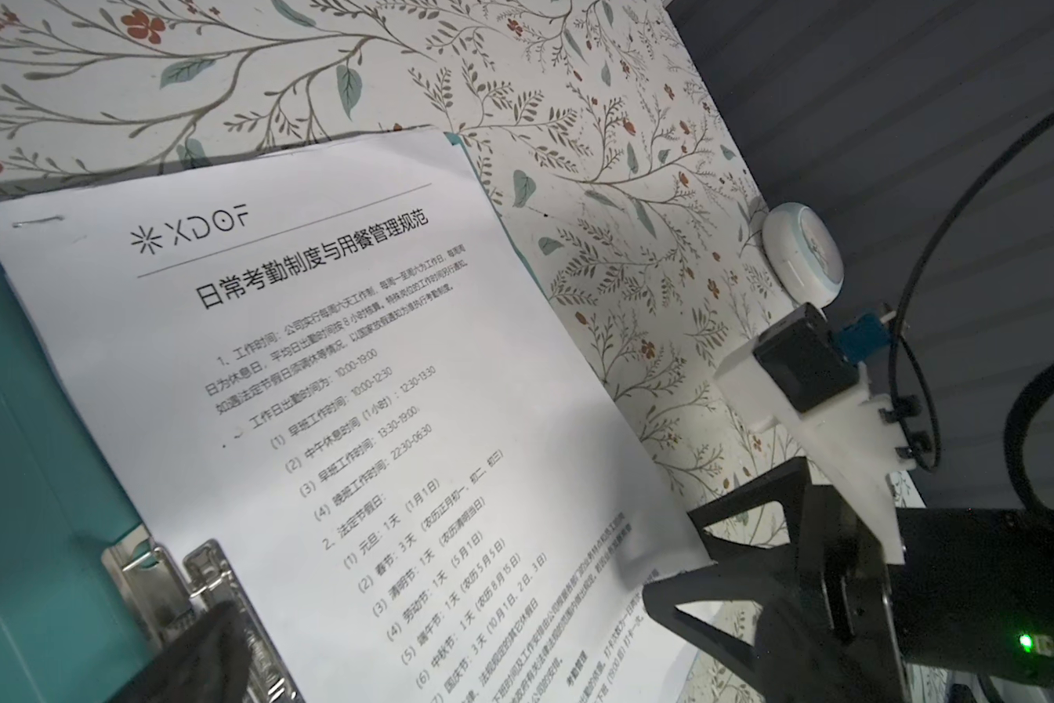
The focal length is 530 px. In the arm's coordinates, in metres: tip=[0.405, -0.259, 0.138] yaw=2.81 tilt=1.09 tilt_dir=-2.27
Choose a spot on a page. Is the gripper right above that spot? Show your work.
Page: at (338, 396)
Going straight down, the gripper lands at: (294, 640)
Gap right in the image: about 0.002 m
Gap up in the image: about 0.082 m
Image right, in the arm's axes = (cos(yaw), sin(yaw)) = (cos(2.81), sin(2.81)) = (-0.946, 0.326)
Image up, in the arm's axes = (-sin(yaw), cos(yaw)) = (-0.326, -0.946)
Move = gap right * image right + gap up * image up = 0.002 * (-0.946, 0.326) + 0.082 * (-0.326, -0.946) = (-0.029, -0.077) m
Goal = tip + move = (0.405, -0.259) + (-0.029, -0.077) = (0.376, -0.336) m
Distance to move = sqrt((-0.029)^2 + (-0.077)^2) = 0.082 m
Lined up (within 0.02 m)? 0.082 >= 0.02, so no
